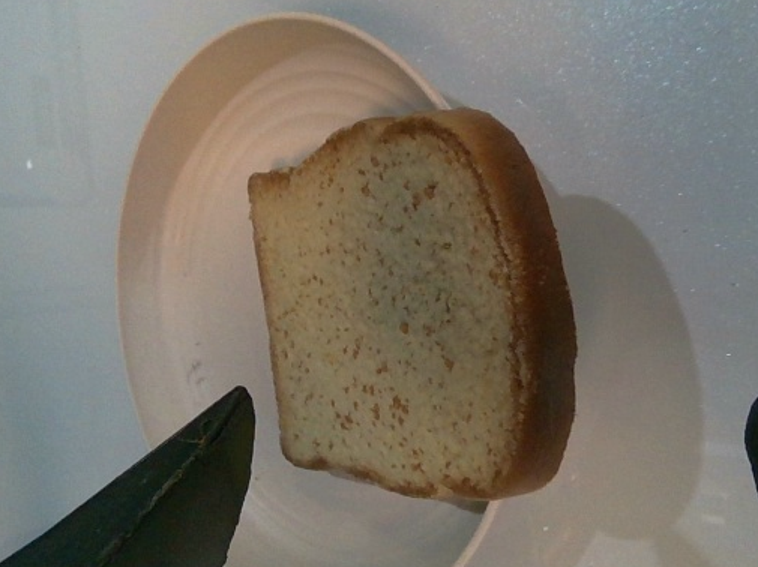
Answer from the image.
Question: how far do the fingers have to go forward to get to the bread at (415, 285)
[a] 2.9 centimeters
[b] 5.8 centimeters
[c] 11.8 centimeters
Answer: [b]

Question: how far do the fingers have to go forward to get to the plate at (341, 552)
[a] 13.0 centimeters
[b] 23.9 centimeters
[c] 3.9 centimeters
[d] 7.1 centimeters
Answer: [d]

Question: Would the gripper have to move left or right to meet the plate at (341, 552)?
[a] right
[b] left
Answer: [b]

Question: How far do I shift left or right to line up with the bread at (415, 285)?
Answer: 1.7 centimeters left.

